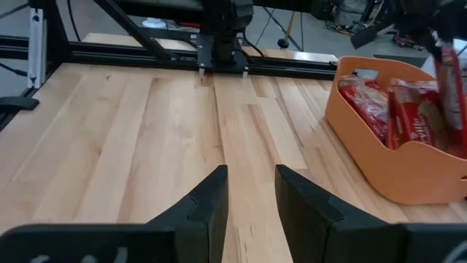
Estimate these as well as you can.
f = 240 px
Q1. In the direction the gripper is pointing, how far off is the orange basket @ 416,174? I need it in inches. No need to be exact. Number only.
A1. 7

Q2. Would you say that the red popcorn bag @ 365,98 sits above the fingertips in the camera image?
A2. yes

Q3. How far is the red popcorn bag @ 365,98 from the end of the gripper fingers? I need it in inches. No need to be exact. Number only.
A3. 15

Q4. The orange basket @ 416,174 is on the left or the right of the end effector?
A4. right

